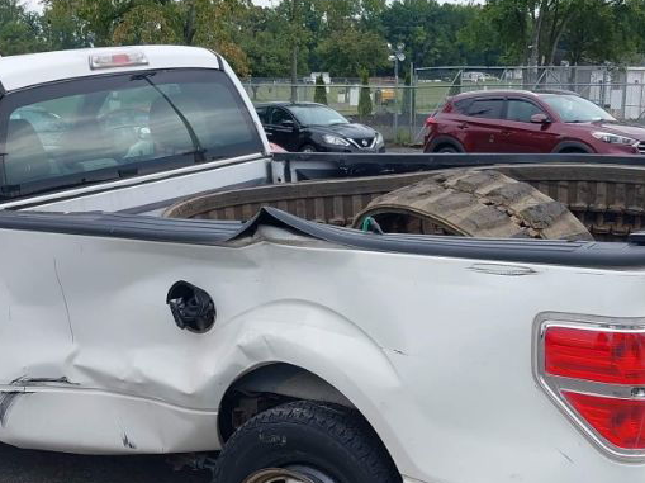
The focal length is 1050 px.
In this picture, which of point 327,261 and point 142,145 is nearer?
point 327,261

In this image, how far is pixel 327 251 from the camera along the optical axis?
307 cm

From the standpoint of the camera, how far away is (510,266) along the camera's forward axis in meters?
2.67

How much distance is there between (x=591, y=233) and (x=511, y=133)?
1492 cm

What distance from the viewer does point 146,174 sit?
4.78m

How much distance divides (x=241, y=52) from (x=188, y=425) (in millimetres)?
25277

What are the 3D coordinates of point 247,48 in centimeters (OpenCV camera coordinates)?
(-425, -1079, 6017)

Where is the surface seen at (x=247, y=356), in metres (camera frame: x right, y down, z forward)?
(-0.24, 0.37, 3.32)

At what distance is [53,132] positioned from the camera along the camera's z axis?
4.48 metres

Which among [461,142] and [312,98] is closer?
[461,142]

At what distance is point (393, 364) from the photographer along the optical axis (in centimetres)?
295

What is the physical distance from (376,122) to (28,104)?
29.7 metres

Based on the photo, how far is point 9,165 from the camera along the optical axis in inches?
168

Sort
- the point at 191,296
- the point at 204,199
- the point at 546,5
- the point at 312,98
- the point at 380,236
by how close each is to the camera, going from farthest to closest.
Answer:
1. the point at 546,5
2. the point at 312,98
3. the point at 204,199
4. the point at 191,296
5. the point at 380,236

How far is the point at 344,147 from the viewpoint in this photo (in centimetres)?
2152

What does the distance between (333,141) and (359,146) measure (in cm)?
66

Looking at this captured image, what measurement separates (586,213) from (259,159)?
1.62 m

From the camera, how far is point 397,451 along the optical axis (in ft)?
9.84

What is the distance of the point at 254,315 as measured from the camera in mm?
3313

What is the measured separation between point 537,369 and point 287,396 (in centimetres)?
107

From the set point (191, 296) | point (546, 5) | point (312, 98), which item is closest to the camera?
point (191, 296)

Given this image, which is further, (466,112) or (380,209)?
(466,112)

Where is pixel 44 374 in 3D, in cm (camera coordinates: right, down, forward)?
(-108, 51, 399)
